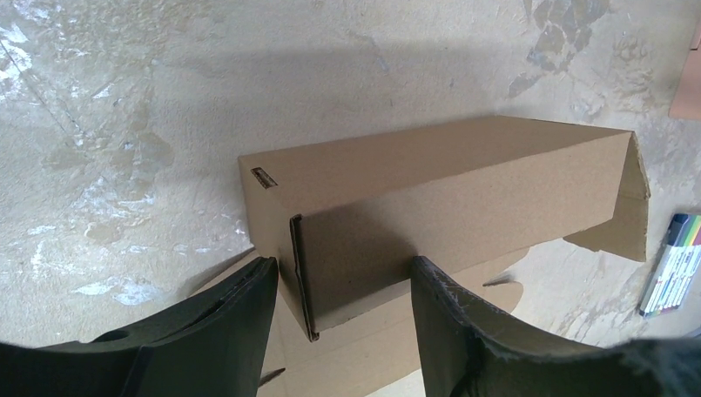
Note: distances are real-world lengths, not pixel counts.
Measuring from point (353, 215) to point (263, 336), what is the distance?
0.051 m

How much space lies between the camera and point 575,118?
303 millimetres

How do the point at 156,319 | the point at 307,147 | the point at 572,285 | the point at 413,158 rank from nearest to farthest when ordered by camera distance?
1. the point at 156,319
2. the point at 413,158
3. the point at 307,147
4. the point at 572,285

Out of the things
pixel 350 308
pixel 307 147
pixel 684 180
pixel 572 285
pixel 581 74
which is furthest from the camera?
pixel 684 180

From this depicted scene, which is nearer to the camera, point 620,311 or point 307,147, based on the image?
point 307,147

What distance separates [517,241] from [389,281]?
6.9 centimetres

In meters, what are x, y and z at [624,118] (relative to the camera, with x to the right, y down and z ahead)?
(0.253, -0.073, 0.334)

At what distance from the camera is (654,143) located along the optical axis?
0.371m

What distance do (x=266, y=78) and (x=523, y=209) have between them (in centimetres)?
13.7

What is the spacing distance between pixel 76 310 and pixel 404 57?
215 mm

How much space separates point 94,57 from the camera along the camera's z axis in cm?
15.5

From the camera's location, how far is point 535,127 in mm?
207

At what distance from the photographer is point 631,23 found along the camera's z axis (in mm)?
298

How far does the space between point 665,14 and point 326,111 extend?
32.6cm

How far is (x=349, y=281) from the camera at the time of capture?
133 millimetres

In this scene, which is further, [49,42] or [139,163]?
[139,163]

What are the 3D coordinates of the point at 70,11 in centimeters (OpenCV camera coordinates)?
(-10.9, -7.2, 14.8)

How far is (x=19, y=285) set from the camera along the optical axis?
16.8cm

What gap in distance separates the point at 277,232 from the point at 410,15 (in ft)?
0.490

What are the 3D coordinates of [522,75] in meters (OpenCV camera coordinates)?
(0.122, -0.088, 0.262)

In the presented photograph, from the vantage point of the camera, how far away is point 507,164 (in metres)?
0.152

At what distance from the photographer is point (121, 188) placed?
174 mm

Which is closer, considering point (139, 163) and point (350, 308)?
point (350, 308)
